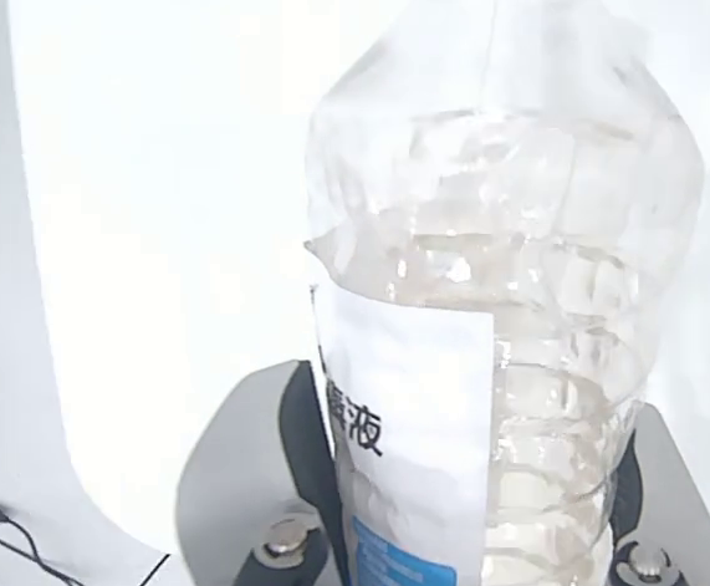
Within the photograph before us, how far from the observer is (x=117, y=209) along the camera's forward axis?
0.245m

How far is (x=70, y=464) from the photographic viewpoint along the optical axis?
106.5 centimetres

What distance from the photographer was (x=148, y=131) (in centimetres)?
23.5

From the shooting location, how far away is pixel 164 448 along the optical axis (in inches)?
10.38

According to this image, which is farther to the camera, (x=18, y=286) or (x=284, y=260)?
(x=18, y=286)

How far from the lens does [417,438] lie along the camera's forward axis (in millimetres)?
87

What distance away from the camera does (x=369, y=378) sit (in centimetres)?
9.0

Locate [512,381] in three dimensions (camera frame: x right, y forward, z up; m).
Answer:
(0.022, 0.082, -0.012)

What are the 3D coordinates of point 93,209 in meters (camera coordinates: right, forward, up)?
(-0.095, 0.248, 0.029)

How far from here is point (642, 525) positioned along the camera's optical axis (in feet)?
0.280

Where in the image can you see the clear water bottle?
[501,254]

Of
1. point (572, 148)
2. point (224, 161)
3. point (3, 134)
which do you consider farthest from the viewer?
point (3, 134)

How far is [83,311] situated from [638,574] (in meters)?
0.239

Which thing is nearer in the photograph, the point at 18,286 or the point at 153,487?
the point at 153,487

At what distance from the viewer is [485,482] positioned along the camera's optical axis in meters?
0.086

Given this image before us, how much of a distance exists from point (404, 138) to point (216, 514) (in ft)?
0.212

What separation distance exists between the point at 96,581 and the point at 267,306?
1.111 meters

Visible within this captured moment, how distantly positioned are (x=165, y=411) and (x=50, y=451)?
37.43 inches
